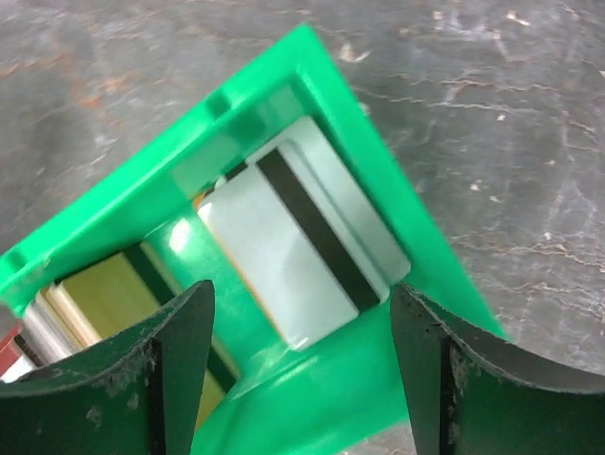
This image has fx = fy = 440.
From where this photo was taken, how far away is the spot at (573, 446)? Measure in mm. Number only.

53

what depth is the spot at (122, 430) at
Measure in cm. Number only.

7.5

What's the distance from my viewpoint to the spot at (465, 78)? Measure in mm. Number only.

195

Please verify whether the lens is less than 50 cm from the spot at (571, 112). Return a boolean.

True

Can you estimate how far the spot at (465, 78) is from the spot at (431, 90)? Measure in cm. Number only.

1.6

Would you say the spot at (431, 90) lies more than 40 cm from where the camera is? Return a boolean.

False

